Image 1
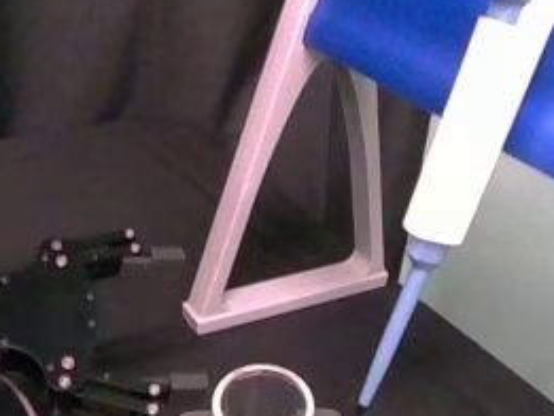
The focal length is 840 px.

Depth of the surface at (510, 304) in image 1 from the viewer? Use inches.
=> 38.5
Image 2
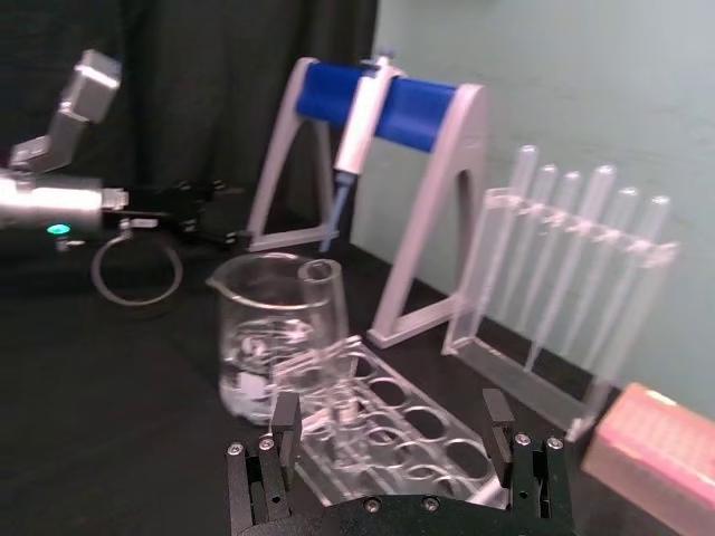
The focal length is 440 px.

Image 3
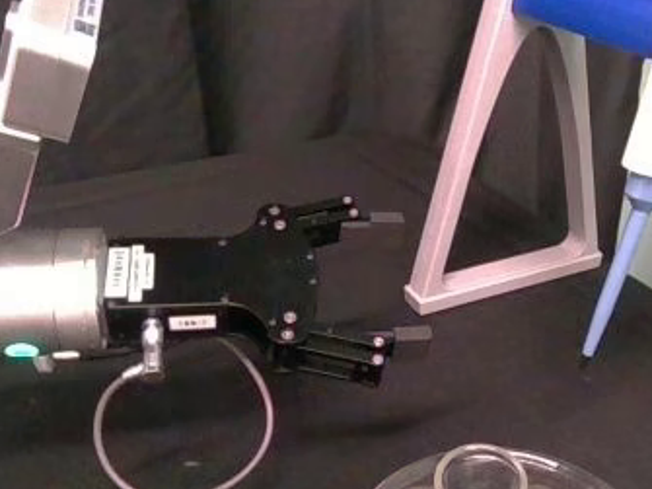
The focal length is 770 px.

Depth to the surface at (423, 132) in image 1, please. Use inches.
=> 37.2
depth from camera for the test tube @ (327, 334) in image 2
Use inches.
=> 12.8
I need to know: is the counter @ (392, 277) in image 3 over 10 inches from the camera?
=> yes
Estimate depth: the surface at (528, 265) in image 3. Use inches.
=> 22.7
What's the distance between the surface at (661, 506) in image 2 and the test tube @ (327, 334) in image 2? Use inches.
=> 11.2
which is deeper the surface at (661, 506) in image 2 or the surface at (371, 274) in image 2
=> surface at (371, 274) in image 2
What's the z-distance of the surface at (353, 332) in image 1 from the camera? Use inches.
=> 23.8
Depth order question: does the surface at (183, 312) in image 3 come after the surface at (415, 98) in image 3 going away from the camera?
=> no
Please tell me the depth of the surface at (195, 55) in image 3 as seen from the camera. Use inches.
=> 30.2
